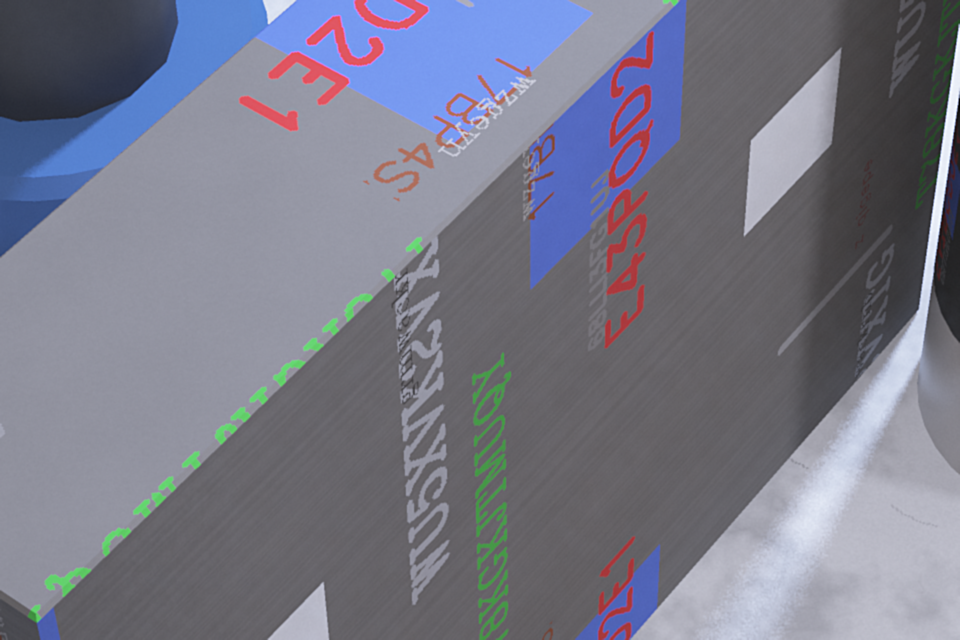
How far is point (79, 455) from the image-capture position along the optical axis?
0.461 m

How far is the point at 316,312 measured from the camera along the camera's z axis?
1.572ft

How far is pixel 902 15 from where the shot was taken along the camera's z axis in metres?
0.621

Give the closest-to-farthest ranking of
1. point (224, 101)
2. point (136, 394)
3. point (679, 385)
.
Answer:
point (136, 394)
point (224, 101)
point (679, 385)

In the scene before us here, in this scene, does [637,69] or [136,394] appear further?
[637,69]

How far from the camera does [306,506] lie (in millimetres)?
497

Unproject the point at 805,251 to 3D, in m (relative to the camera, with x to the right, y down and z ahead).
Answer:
(0.069, -0.015, 0.639)

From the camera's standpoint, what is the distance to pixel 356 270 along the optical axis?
48.5 cm

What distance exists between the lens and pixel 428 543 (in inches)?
21.50

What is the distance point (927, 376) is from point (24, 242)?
270mm

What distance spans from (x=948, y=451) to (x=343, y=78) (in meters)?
0.232

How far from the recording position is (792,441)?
0.691m

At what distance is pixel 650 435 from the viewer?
0.614 metres

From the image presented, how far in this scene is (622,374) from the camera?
1.922 feet

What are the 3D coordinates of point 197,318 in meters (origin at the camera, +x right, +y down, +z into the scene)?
(-0.045, 0.000, 0.479)

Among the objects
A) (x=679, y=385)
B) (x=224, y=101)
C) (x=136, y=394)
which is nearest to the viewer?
(x=136, y=394)

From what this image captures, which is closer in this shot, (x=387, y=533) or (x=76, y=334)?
(x=76, y=334)

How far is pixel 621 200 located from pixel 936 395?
0.547ft

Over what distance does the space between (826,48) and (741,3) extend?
0.050 m

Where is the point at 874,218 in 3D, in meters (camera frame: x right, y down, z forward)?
(0.087, -0.023, 0.666)

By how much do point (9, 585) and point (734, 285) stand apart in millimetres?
213

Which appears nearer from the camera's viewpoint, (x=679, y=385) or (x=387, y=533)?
(x=387, y=533)

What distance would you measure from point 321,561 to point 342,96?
7.9 cm
